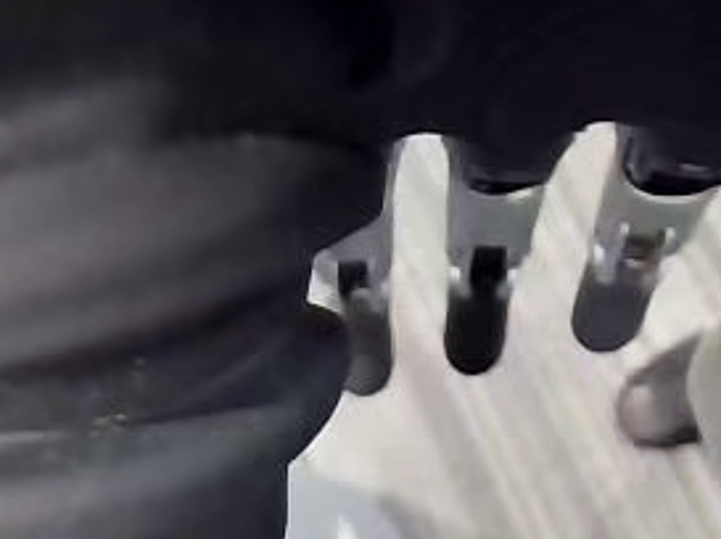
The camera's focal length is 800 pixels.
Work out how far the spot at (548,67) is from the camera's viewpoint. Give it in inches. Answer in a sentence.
From where the picture was taken, the spot at (548,67) is about 3.3 in away.
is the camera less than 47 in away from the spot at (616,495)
Yes
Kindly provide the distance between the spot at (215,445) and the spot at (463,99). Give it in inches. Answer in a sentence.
The direct distance between the spot at (215,445) and the spot at (463,99) works out to 1.7 in.
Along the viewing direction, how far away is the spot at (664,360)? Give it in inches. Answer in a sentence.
In camera coordinates, the spot at (664,360) has a depth of 22.3 in.
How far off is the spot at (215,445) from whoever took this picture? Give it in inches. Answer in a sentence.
The depth of the spot at (215,445) is 2.4 in.
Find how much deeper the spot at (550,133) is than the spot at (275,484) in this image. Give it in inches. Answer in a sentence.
Depth-wise, the spot at (550,133) exceeds the spot at (275,484) by 1.3 in.
